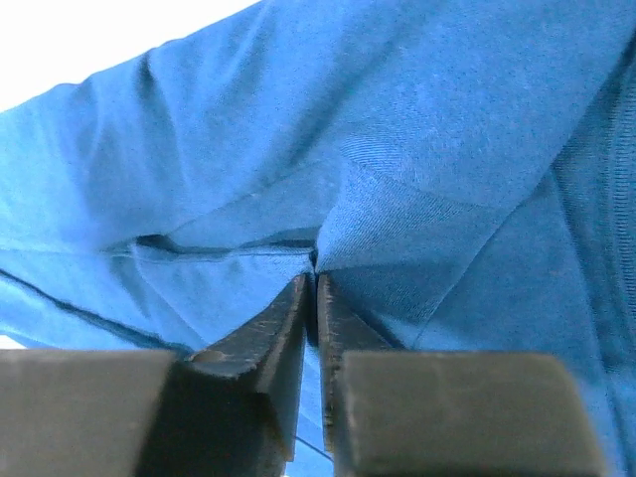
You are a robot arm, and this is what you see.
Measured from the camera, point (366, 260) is 5.3 inches away.
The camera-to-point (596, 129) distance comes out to 4.0 inches.
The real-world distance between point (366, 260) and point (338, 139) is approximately 1.6 inches.
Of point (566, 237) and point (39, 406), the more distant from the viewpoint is point (566, 237).
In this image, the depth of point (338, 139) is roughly 5.1 inches.
